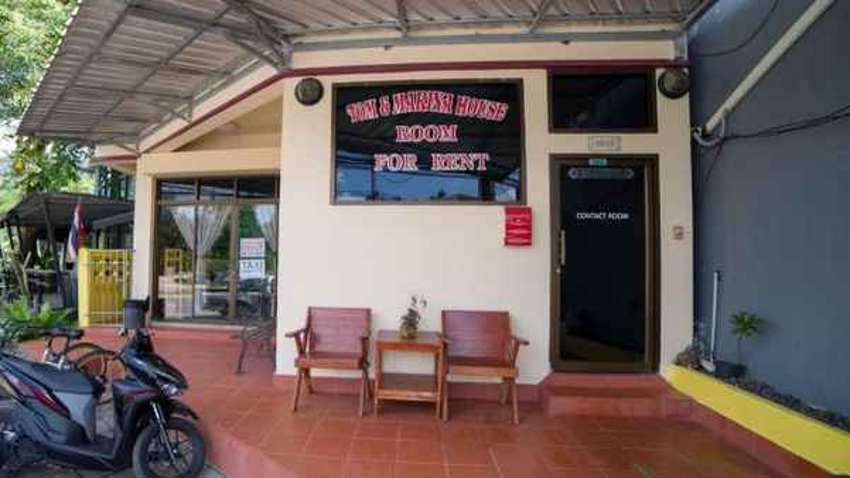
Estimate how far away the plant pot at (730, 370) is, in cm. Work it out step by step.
Opposite edges: (714, 368), (746, 372)
Actual size: about 24.0 cm
Size in pixels = sqrt((746 - 714)^2 + (372 - 368)^2) = 32 px
Focal length: about 500 px
Distance = focal length * actual size / size in pixels = 500 * 24.0 / 32 = 375.0 cm
